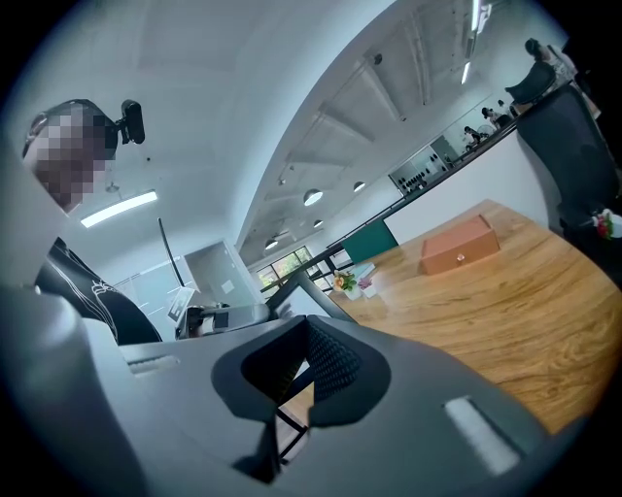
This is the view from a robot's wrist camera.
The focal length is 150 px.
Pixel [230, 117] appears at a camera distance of 5.2 feet.
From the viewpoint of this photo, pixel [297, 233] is 20.6 feet away.
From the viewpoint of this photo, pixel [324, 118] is 9.5 feet away.
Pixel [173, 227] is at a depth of 8.5 feet.
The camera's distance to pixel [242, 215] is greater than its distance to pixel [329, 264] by 3.1 feet.
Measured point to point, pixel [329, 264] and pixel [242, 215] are 6.1 feet apart.
